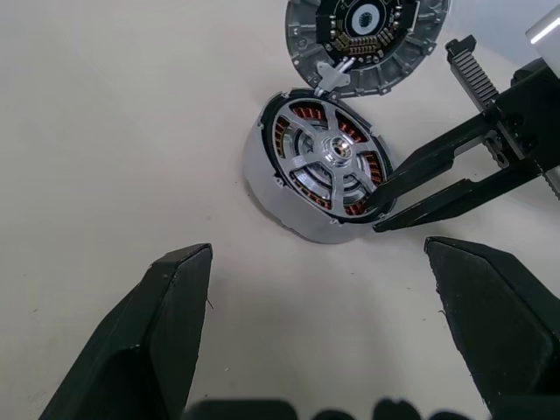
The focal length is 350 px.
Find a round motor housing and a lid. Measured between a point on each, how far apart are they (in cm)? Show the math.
Round motor housing: pixel (316, 161), depth ~ 18.0 cm
Lid: pixel (351, 47), depth ~ 17.7 cm
Gap across the image ~ 6.1 cm
Depth gap = 18.0 - 17.7 = 0.3 cm
Straight-line distance = sqrt(gap across the image**2 + depth gap**2) = sqrt(6.1**2 + 0.3**2) = 6.1 cm
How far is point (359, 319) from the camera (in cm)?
16.7
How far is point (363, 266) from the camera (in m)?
0.188
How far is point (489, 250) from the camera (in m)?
0.081
